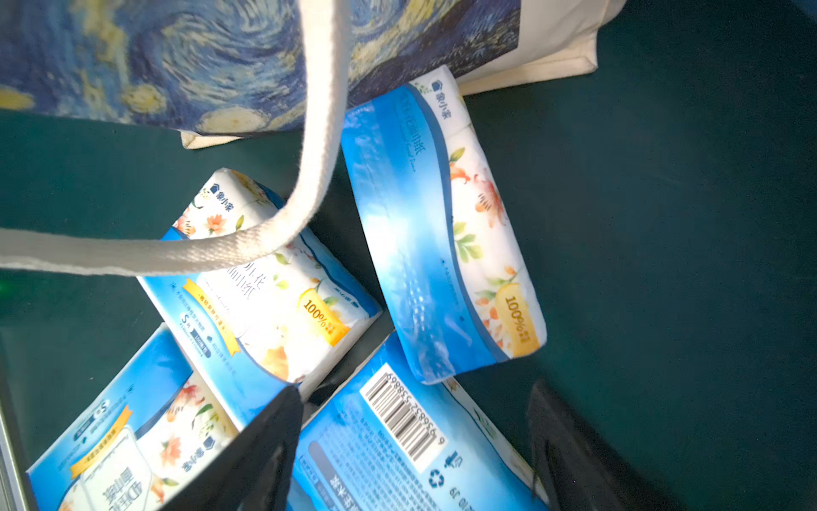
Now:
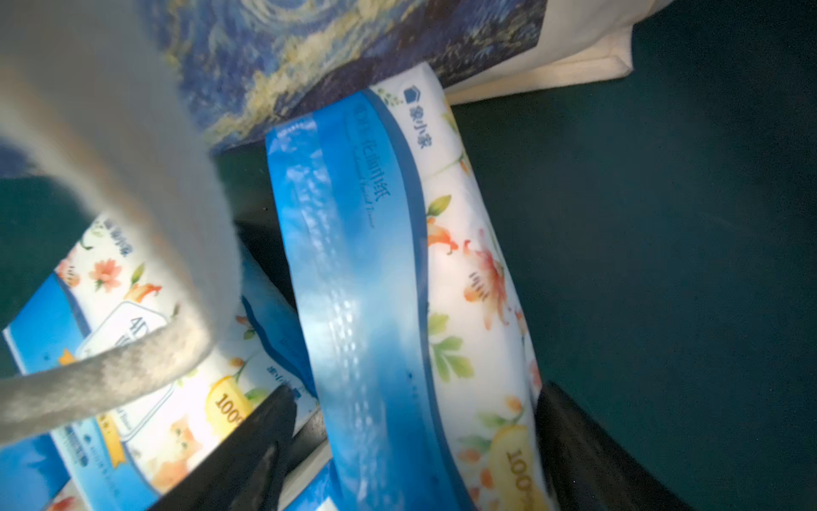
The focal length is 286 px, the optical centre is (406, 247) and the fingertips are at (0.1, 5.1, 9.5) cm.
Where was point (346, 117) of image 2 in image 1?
[395, 102]
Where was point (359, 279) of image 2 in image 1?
[406, 205]
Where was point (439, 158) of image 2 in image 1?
[456, 124]
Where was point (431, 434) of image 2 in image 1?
[458, 293]
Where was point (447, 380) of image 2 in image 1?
[467, 261]
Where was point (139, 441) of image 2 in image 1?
[249, 336]
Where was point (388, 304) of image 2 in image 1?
[426, 219]
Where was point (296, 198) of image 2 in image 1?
[362, 156]
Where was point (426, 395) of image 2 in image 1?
[454, 271]
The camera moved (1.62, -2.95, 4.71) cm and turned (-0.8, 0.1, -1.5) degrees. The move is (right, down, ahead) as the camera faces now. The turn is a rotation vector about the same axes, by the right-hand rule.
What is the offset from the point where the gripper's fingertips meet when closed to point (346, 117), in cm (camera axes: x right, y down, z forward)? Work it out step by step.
In image 1: (395, 102)
Lens distortion: small
Corrected for the turn = (395, 102) rotated by (0.8, -0.1, 1.5) degrees = (398, 97)
Parallax in x = 398 − 346 = 52 px
Pixels from centre = 398 − 406 = -8 px
Depth = (focal length × move right − pixels from centre × move ahead) ÷ parallax = (286 × 1.62 − (-8) × 4.71) ÷ 52 = (463.32 − (-37.68)) ÷ 52 = 501 ÷ 52 = 9.6 cm
Right of the camera ≈ -2.0 cm
Down from the camera ≈ -4.1 cm
Offset = (right, down, depth) − fingertips = (-2.0, -4.1, 9.6) − (0.1, 5.1, 9.5) = (-2.1, -9.2, 0.1) cm
Between the fingers? no
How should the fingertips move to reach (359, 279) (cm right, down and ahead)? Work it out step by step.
In image 1: (406, 205)
Lens distortion: small
Corrected for the turn = (406, 205) rotated by (0.8, -0.1, 1.5) degrees = (407, 201)
Parallax in y = 201 − 279 = -78 px
Pixels from centre = 201 − 247 = -46 px
Depth = (focal length × move down − pixels from centre × move ahead) ÷ parallax = (286 × (-2.95) − (-46) × 4.71) ÷ (-78) = (-843.7 − (-216.66)) ÷ (-78) = -627.04 ÷ (-78) = 8.0 cm
Right of the camera = (x − centre x) × depth ÷ focal length = (359 − 406) × 8.0 ÷ 286 = -1.3 cm
Down from the camera = (y − centre y) × depth ÷ focal length = (279 − 247) × 8.0 ÷ 286 = 0.9 cm
Offset = (right, down, depth) − fingertips = (-1.3, 0.9, 8.0) − (0.1, 5.1, 9.5) = (-1.4, -4.2, -1.5) cm
Between the fingers? no
